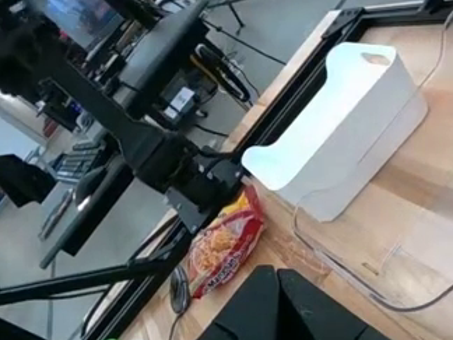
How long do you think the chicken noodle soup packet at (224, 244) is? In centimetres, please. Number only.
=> 13.6
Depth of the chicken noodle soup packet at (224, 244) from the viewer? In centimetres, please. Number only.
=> 58.1
